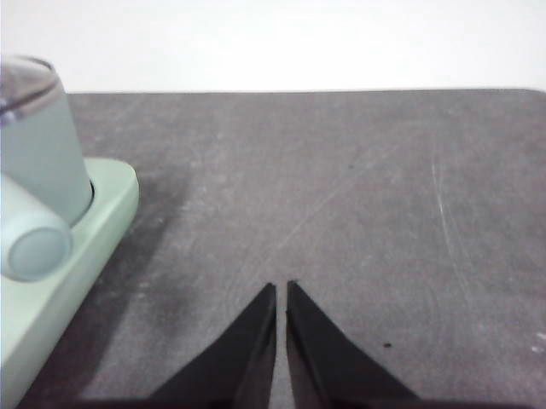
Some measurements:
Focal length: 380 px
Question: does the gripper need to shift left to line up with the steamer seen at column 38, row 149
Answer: yep

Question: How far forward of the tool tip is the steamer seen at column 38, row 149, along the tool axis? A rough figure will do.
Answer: 12 cm along the approach axis.

